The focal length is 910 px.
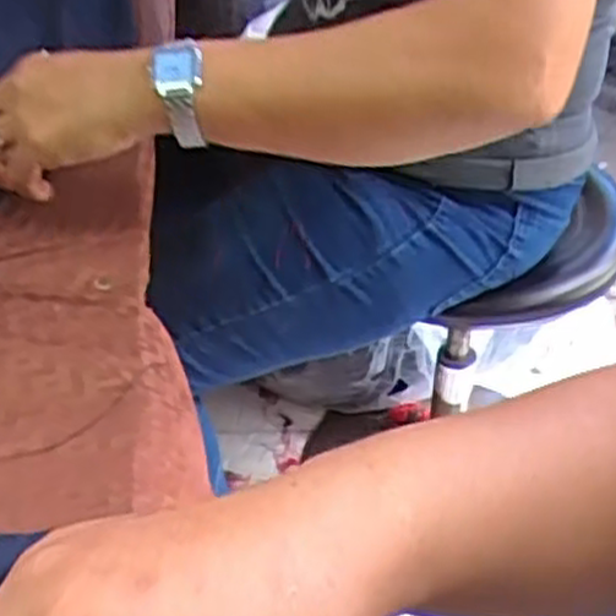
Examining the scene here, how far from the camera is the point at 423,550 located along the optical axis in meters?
0.224

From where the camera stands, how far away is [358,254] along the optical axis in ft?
2.617

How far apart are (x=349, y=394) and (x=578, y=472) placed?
1100mm

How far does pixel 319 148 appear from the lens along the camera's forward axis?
557 mm

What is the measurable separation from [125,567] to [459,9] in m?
0.439

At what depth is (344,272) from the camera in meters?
0.799

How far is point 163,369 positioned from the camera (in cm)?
51.3

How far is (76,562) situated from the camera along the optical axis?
193 mm

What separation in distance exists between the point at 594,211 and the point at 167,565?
85.8 centimetres

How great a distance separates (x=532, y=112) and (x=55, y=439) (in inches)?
13.31

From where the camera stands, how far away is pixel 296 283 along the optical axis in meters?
0.800

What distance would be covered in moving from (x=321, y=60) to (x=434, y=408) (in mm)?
950

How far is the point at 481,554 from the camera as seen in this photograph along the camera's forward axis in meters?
0.238

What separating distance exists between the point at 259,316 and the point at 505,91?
337 mm

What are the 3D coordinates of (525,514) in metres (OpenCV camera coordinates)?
(0.060, 0.057, 0.246)

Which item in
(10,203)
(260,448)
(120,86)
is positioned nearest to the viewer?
(120,86)

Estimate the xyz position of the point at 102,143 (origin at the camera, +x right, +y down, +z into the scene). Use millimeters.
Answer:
(-121, -97, 549)

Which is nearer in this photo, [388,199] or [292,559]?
[292,559]

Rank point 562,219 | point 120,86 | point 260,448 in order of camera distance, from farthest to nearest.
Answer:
point 260,448 → point 562,219 → point 120,86

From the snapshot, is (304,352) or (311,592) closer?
(311,592)

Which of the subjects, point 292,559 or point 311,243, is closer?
point 292,559

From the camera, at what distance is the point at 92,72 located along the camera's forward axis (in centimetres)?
54.1

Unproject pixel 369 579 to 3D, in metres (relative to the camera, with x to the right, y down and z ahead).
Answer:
(0.014, 0.064, 0.210)
